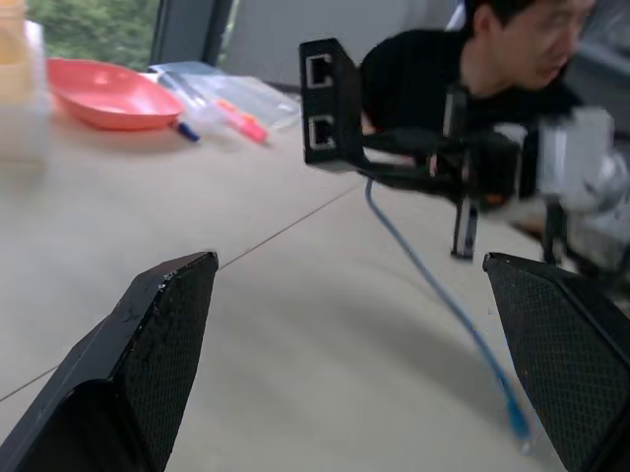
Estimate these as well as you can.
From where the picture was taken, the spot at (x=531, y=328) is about 7.9cm away.
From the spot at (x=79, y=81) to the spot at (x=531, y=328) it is 57.0cm.
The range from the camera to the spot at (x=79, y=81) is 48.1cm.
